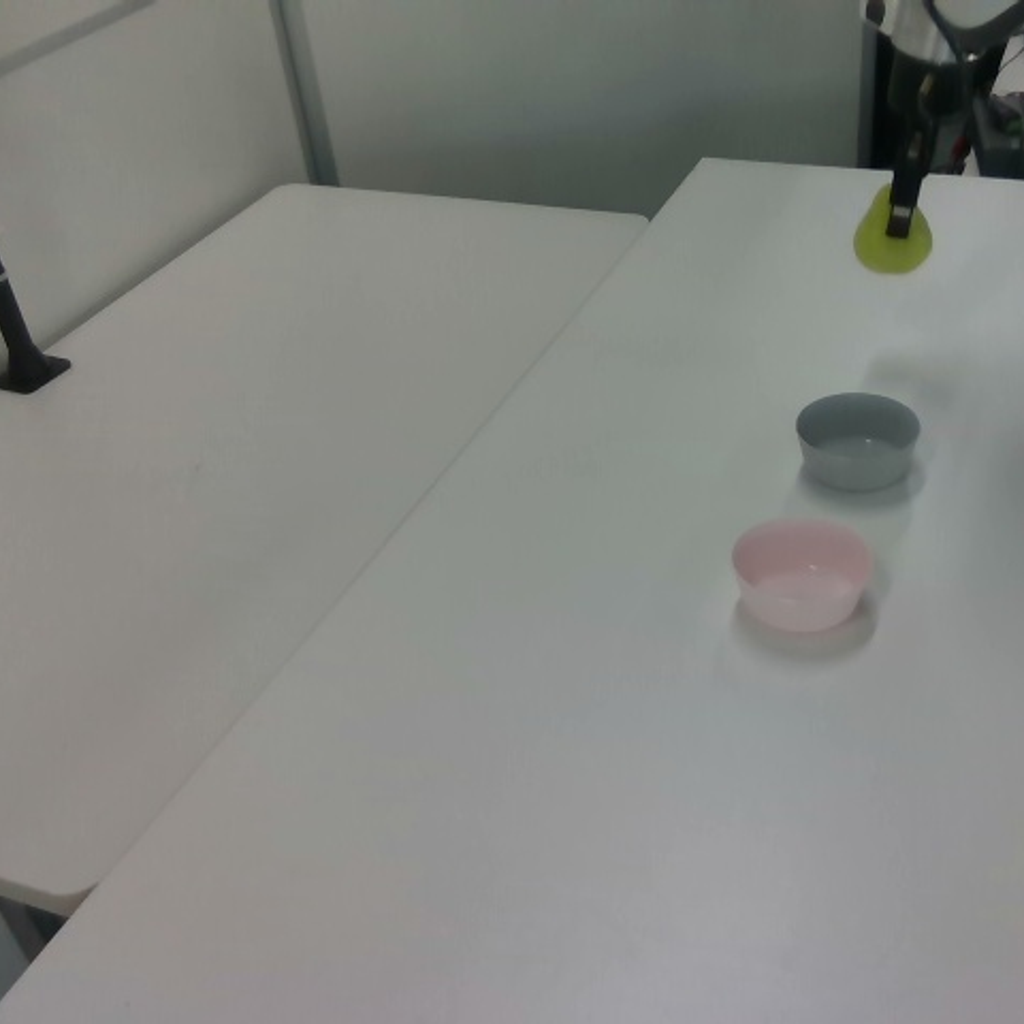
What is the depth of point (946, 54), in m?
1.172
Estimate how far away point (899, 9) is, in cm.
118.1
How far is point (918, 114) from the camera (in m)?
1.217
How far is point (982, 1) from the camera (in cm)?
102.0
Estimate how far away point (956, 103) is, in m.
1.215
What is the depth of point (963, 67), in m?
1.210
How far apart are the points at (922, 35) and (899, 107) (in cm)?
7.5
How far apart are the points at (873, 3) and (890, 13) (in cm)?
3.5
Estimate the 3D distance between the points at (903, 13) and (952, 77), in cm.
7.4
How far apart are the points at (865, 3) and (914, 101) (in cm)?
11.1
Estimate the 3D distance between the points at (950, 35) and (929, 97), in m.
0.145
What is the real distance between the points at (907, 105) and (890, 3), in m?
0.092
